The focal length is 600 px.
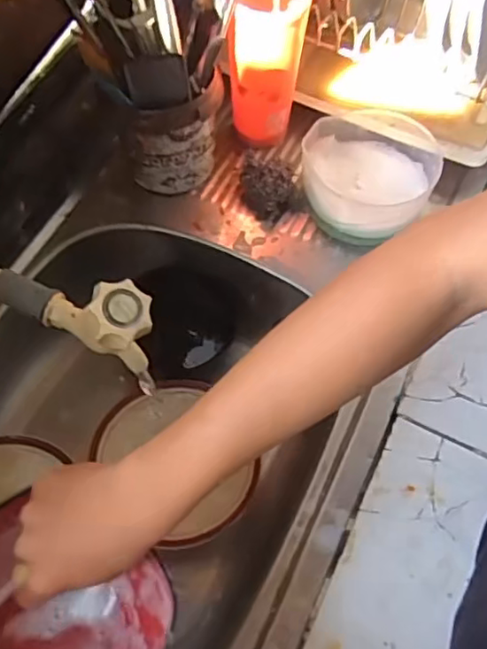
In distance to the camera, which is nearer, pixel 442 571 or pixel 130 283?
pixel 130 283

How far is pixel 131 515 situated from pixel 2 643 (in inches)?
6.78

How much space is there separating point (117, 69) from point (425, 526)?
497mm

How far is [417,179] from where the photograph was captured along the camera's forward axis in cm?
71.1

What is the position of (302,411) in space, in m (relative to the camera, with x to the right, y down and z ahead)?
(0.034, 0.051, 0.352)

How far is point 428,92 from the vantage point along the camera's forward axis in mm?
747

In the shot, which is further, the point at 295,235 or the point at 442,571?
the point at 295,235

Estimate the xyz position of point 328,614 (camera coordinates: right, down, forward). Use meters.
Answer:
(0.071, 0.245, 0.496)

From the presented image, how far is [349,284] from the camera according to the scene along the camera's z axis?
348 millimetres

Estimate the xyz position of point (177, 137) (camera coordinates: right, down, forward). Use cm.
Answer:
(-7.0, -19.8, 65.7)

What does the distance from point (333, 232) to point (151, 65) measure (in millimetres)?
260

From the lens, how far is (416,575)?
51.7 centimetres

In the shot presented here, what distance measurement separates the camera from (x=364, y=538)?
0.528 metres

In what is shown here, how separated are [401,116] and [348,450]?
41.4cm

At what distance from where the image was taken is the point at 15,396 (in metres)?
0.683

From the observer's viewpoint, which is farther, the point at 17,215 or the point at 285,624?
the point at 17,215

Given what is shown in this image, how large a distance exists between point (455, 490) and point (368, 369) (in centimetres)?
27.3

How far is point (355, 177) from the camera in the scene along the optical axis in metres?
0.716

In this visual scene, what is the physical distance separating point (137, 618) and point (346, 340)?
257mm

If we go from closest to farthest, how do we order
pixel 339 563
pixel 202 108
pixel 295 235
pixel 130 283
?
pixel 130 283, pixel 339 563, pixel 202 108, pixel 295 235

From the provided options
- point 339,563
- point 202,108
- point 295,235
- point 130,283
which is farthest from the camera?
point 295,235

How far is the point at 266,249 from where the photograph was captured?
696 millimetres

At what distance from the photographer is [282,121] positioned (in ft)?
2.447
